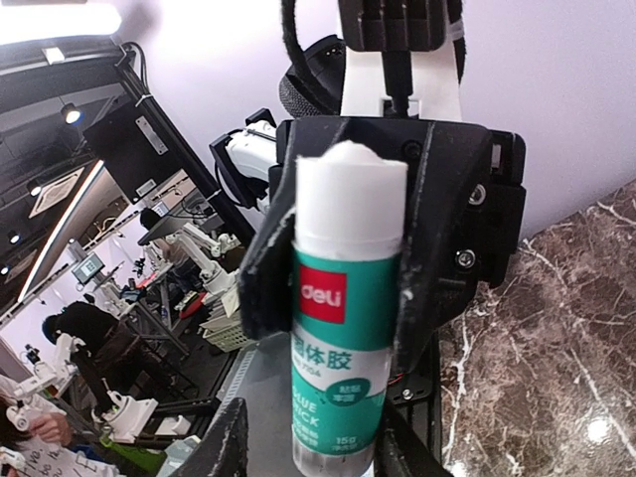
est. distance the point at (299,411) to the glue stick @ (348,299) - 0.034 m.
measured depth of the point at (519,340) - 0.379 m.
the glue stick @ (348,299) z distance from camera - 0.061 m.
